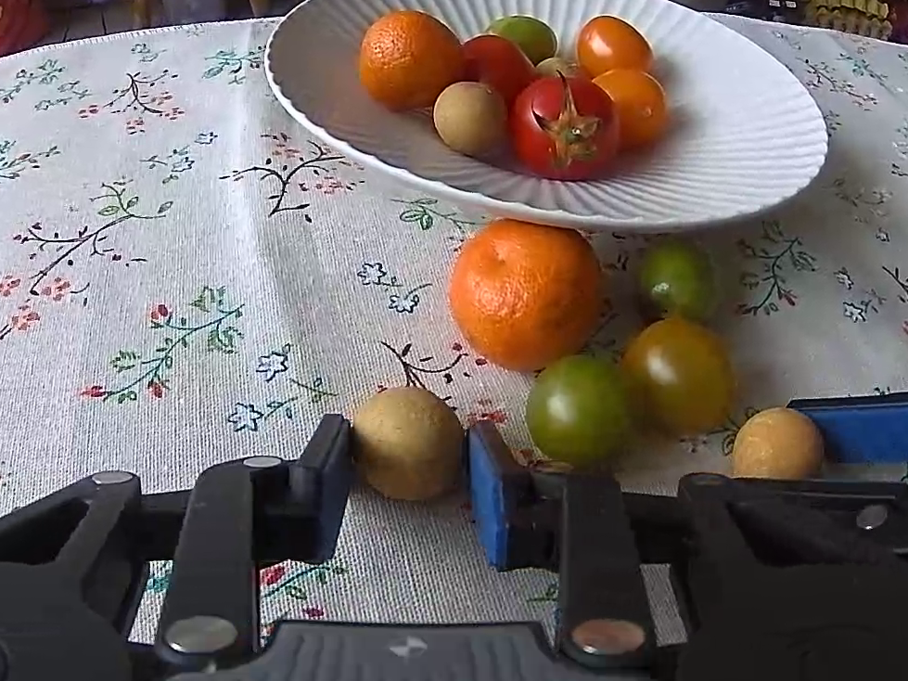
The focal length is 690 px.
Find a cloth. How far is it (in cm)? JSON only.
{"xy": [57, 290], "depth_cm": 20.3}
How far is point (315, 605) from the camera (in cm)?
13.6
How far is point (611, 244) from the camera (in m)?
0.228
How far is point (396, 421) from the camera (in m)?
0.148
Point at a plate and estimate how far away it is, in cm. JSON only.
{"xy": [735, 160], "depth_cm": 22.0}
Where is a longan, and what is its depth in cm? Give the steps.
Pixel: (407, 443)
Edge pixels: (404, 386), (417, 502)
Apparent size = sqrt((417 - 404)**2 + (502 - 386)**2) = 117 px
Physical size ~ 2.6 cm
Distance = focal length * physical size / apparent size = 690 * 2.6 / 117 = 15.3 cm
